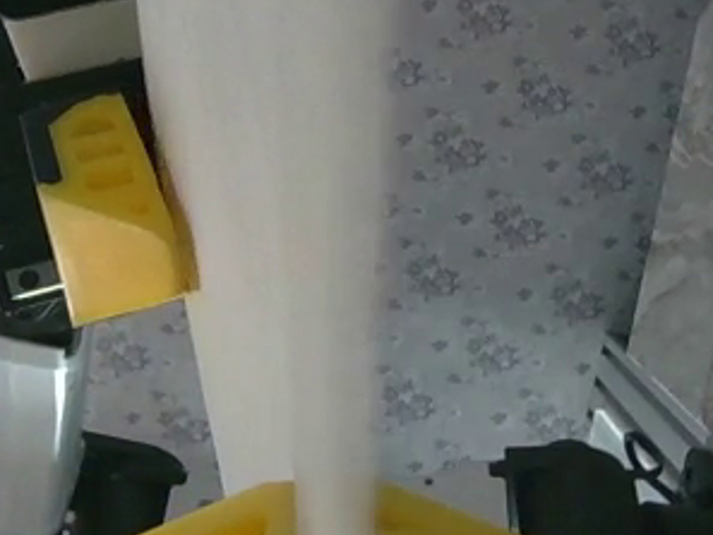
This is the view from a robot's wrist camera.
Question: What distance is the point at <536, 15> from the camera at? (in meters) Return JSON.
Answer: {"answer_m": 0.785}

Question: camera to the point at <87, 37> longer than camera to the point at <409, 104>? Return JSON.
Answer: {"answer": false}

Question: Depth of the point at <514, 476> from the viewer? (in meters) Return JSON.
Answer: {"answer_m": 0.538}

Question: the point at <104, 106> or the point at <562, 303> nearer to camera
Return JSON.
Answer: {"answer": "point at <104, 106>"}

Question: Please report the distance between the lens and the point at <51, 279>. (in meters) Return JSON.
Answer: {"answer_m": 0.267}

